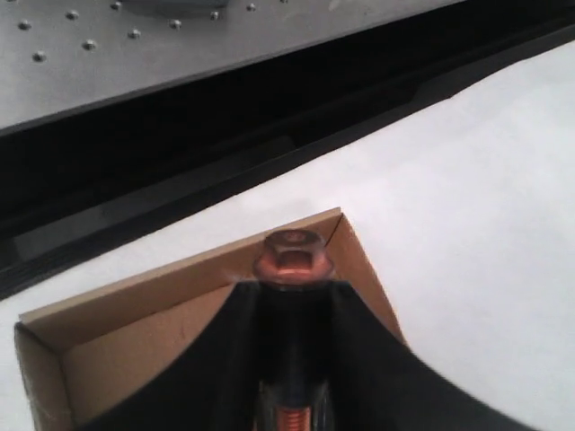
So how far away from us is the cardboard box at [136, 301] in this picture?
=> 7.9 in
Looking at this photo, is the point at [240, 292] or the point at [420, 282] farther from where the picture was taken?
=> The point at [420, 282]
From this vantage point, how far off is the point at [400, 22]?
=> 11.6 in
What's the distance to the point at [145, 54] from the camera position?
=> 9.7 in
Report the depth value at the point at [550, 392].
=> 9.9 in
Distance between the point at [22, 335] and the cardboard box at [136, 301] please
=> 1.8 in
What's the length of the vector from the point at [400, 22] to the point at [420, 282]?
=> 6.7 in
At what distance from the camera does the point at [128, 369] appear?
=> 8.5 in
